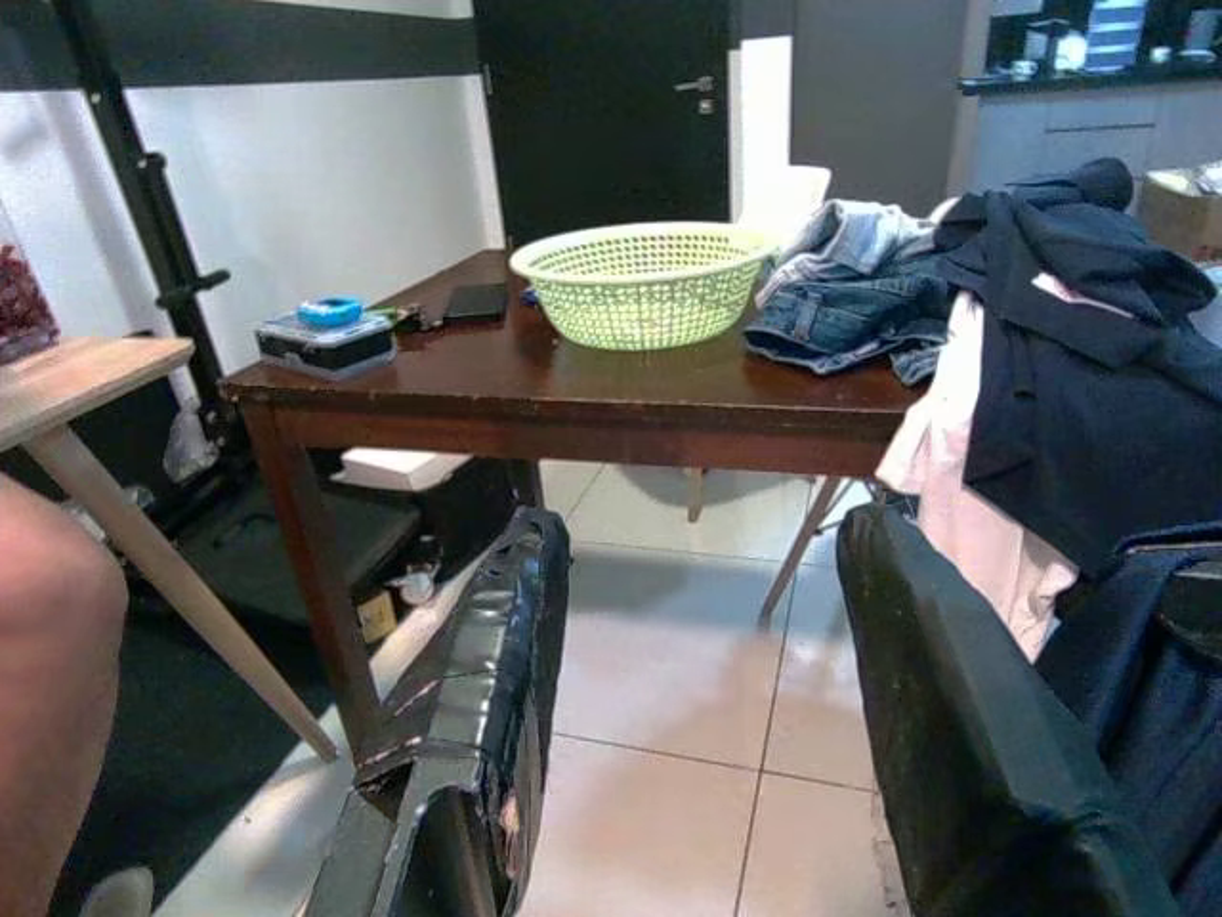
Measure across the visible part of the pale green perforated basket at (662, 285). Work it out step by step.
Actual size ≈ 22.2 cm
Edge pixels: (537, 294), (754, 279)
Size in the image = √((754 - 537)² + (294 - 279)²) = 218 px
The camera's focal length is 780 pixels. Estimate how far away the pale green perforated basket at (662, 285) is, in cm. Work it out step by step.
Depth = focal length · actual size / size in the image = 780 · 22.2 / 218 = 79.4 cm
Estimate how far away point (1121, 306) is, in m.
0.55
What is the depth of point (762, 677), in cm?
110.1
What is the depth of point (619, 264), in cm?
96.8
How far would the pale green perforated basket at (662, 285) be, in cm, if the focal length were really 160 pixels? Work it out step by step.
Depth = focal length · actual size / size in the image = 160 · 22.2 / 218 = 16.3 cm
